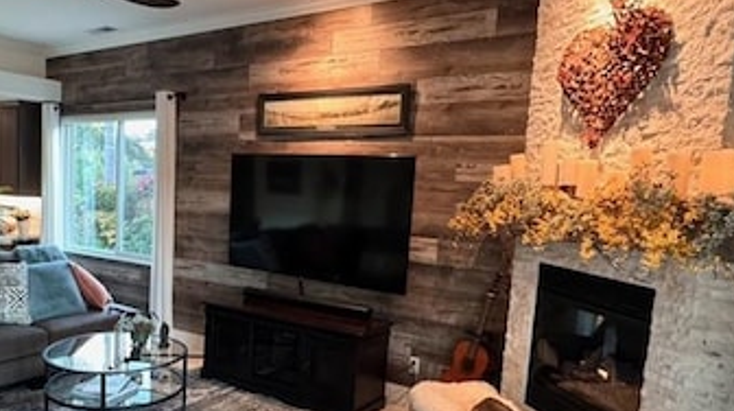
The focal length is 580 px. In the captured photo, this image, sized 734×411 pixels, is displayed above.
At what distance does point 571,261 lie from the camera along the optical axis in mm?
2998

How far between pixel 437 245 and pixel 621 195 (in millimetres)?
1732

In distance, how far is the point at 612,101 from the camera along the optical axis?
9.28ft

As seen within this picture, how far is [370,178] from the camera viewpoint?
407 centimetres

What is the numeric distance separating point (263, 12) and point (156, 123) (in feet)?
4.86

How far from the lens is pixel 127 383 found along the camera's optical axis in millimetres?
3475

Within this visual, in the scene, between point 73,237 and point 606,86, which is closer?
point 606,86

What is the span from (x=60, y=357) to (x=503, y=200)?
270 cm

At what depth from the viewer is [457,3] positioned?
403 centimetres

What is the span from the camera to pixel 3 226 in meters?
5.76

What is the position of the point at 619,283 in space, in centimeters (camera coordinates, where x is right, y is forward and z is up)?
(106, 270, -35)

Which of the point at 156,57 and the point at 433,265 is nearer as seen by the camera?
the point at 433,265

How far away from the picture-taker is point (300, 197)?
14.1ft

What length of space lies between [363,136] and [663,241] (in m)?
2.45

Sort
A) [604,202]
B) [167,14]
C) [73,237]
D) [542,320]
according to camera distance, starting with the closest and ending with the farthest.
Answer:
[604,202] → [542,320] → [167,14] → [73,237]

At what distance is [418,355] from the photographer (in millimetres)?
4157

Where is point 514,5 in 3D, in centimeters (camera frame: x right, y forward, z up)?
(85, 387, 120)

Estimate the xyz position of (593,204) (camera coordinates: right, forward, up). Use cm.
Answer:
(90, 259, -1)

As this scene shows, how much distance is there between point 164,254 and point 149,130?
1.34 m

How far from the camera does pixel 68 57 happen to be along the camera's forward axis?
5.92m

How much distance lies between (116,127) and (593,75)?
460 centimetres

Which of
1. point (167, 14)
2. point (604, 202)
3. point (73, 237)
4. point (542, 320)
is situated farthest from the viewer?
point (73, 237)
